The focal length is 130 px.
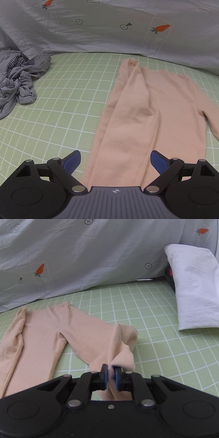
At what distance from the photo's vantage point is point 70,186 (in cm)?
5.8

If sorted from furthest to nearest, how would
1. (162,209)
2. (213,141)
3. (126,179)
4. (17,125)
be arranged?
(17,125) → (213,141) → (126,179) → (162,209)

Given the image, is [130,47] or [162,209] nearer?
[162,209]

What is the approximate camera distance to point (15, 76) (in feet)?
1.338

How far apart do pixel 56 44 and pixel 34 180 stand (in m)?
0.671

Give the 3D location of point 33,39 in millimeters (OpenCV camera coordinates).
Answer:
(-428, -410, 534)

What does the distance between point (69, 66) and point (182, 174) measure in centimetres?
51.9

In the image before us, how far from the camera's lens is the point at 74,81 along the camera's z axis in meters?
0.417

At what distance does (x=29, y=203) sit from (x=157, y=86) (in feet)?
1.316

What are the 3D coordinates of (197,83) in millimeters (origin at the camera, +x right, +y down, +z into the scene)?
(334, -110, 389)

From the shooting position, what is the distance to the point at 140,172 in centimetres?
21.6

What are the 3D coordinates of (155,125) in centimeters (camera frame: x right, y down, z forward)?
(10.7, 3.6, 27.6)

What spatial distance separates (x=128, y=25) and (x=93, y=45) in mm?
196

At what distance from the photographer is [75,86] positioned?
40.1cm

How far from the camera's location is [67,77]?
436mm

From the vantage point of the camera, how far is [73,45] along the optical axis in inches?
21.48

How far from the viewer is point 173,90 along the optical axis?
359 millimetres

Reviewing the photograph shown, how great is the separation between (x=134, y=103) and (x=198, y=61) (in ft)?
1.283

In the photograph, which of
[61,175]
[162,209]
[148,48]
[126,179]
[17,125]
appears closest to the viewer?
[162,209]

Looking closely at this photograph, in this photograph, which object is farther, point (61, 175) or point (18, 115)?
point (18, 115)

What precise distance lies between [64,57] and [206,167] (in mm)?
635

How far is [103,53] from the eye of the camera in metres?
0.527

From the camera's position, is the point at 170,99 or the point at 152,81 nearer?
the point at 170,99
